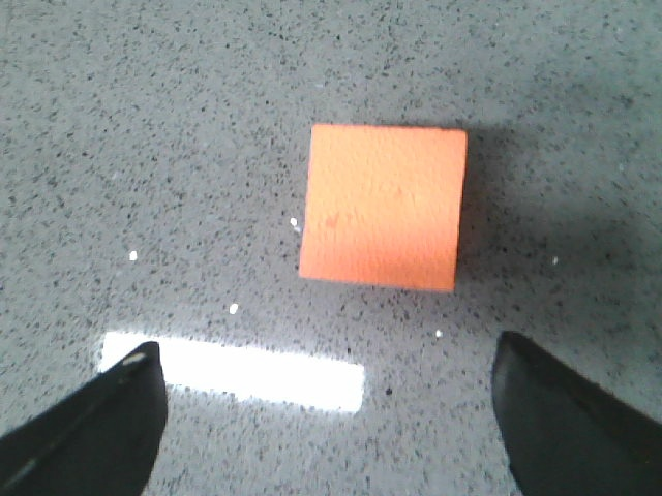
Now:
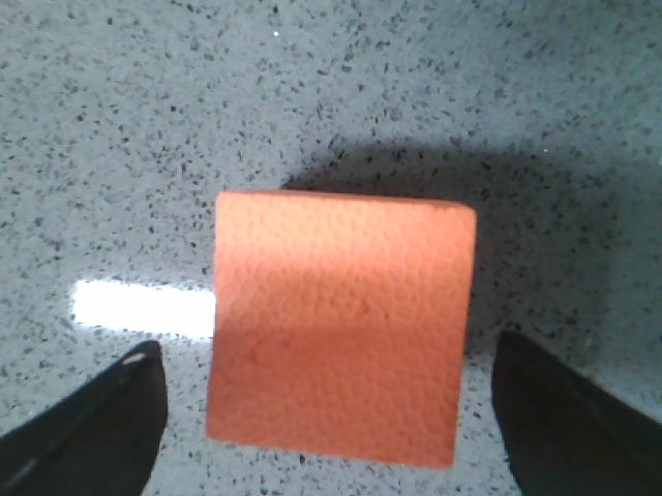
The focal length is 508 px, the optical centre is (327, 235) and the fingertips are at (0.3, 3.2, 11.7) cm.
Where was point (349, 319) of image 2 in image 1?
[390, 198]
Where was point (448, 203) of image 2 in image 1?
[450, 128]
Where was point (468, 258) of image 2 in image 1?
[462, 161]
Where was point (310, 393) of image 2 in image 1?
[365, 244]
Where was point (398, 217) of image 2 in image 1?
[420, 136]
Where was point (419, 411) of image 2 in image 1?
[432, 253]
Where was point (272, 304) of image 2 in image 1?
[343, 191]
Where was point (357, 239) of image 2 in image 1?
[395, 150]
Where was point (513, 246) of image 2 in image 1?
[499, 193]
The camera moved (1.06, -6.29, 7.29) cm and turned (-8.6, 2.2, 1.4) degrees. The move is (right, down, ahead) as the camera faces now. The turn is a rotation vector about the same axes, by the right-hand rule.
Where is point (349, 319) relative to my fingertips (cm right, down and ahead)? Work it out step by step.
Match in image 1: (390, 198)
Lens distortion: small
Corrected for the turn = (390, 198) rotated by (8.6, -2.2, -1.4) degrees = (370, 119)
Parallax in y = 119 − 319 = -200 px
Pixels from centre = 119 − 235 = -116 px
Depth = (focal length × move down − pixels from centre × move ahead) / parallax = (508 × (-6.29) − (-116) × 7.29) / (-200) = (-3195.32 − (-845.64)) / (-200) = -2349.68 / (-200) = 11.7 cm
Right of the camera = (x − centre x) × depth / focal length = (349 − 327) × 11.7 / 508 = 0.5 cm
Down from the camera = (y − centre y) × depth / focal length = (319 − 235) × 11.7 / 508 = 1.9 cm
Offset = (right, down, depth) − fingertips = (0.5, 1.9, 11.7) − (0.3, 3.2, 11.7) = (0.2, -1.3, 0.0) cm
Between the fingers? maybe
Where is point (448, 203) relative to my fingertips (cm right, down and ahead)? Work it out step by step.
Match in image 1: (450, 128)
Lens distortion: small
Corrected for the turn = (450, 128) rotated by (8.6, -2.2, -1.4) degrees = (431, 44)
Parallax in y = 44 − 203 = -159 px
Pixels from centre = 44 − 235 = -191 px
Depth = (focal length × move down − pixels from centre × move ahead) / parallax = (508 × (-6.29) − (-191) × 7.29) / (-159) = (-3195.32 − (-1392.39)) / (-159) = -1802.93 / (-159) = 11.3 cm
Right of the camera = (x − centre x) × depth / focal length = (448 − 327) × 11.3 / 508 = 2.7 cm
Down from the camera = (y − centre y) × depth / focal length = (203 − 235) × 11.3 / 508 = -0.7 cm
Offset = (right, down, depth) − fingertips = (2.7, -0.7, 11.3) − (0.3, 3.2, 11.7) = (2.4, -3.9, -0.4) cm
Between the fingers? no
